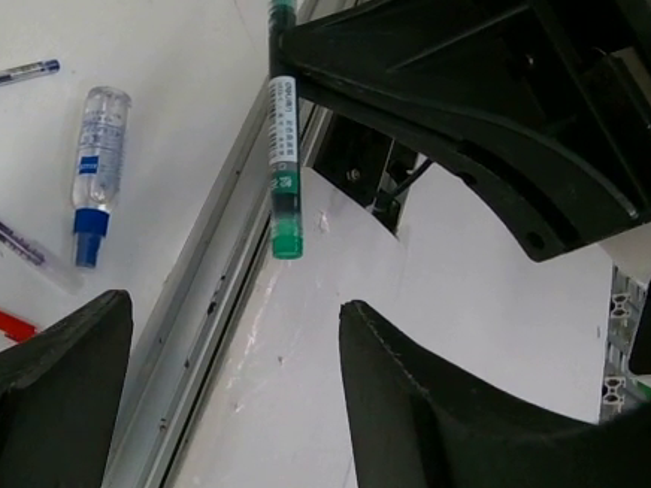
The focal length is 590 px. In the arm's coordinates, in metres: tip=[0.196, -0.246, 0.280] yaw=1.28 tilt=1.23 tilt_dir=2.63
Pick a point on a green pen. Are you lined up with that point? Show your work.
Green pen: pixel (287, 206)
Spot straight below the gripper: (19, 368)
Error right in the image ≈ 0.021 m
Error up in the image ≈ 0.032 m
Image right, in the arm's axes = (cos(yaw), sin(yaw)) = (cos(1.28), sin(1.28)) = (0.287, 0.958)
Image up, in the arm's axes = (-sin(yaw), cos(yaw)) = (-0.958, 0.287)
Move = error right × image right + error up × image up = 0.021 × (0.287, 0.958) + 0.032 × (-0.958, 0.287) = (-0.025, 0.029) m
Goal = tip + move = (0.196, -0.246) + (-0.025, 0.029) = (0.171, -0.217) m
Distance to move = √((-0.025)² + 0.029²) = 0.038 m
Lined up (within 0.02 m)? 0.038 ≥ 0.02, so no
